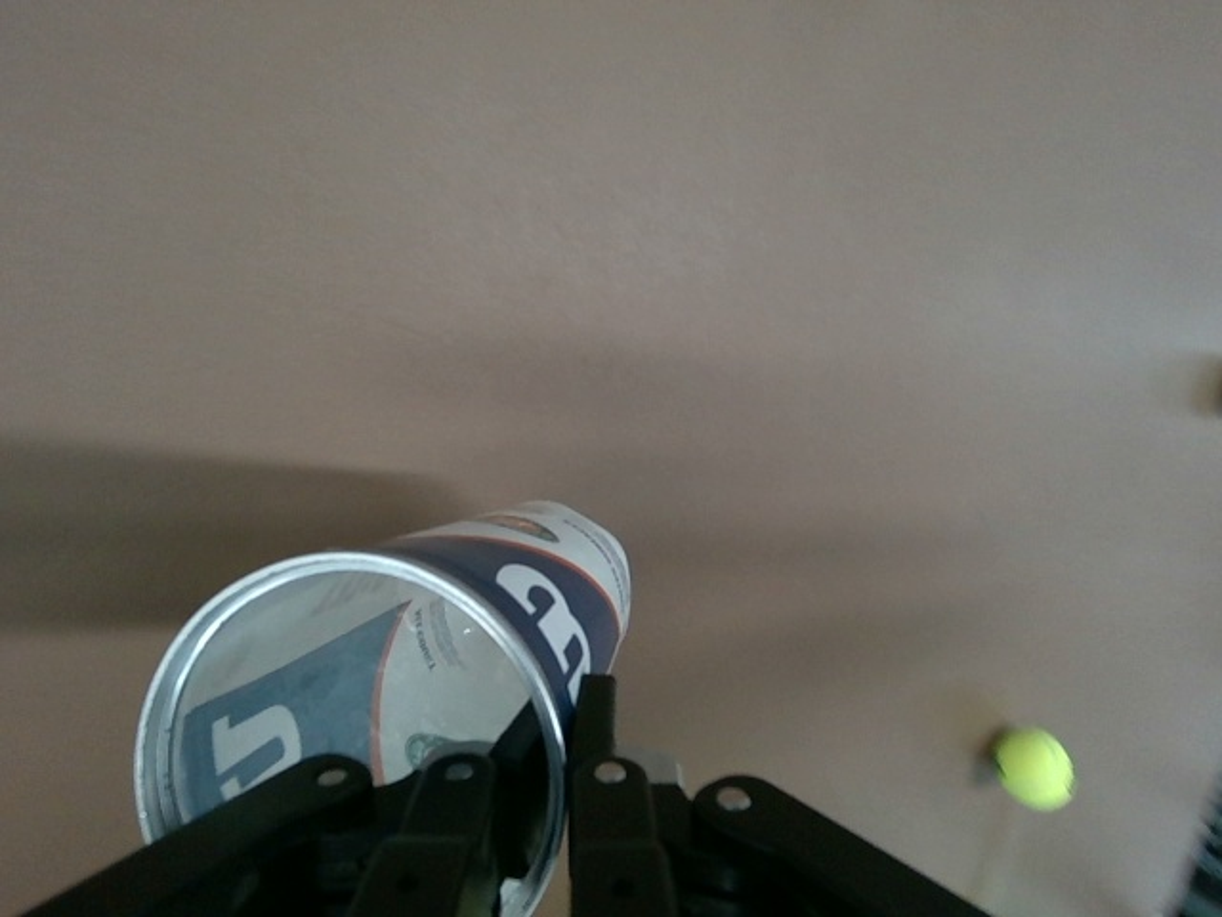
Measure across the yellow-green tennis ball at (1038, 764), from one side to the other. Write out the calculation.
Actual span ≈ 6.6 cm
Edge pixels: (1010, 793), (1060, 743)
Span in the image = √((1060 − 1010)² + (793 − 743)²) = 71 px
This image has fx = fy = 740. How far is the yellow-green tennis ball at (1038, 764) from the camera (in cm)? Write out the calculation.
Distance from the camera = focal length × actual span / span in the image = 740 × 6.6 / 71 = 68.8 cm
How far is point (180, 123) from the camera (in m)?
0.286
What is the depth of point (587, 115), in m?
0.364
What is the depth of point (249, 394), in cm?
32.3
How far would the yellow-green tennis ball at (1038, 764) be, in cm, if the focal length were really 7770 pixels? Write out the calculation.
Distance from the camera = focal length × actual span / span in the image = 7770 × 6.6 / 71 = 722.3 cm
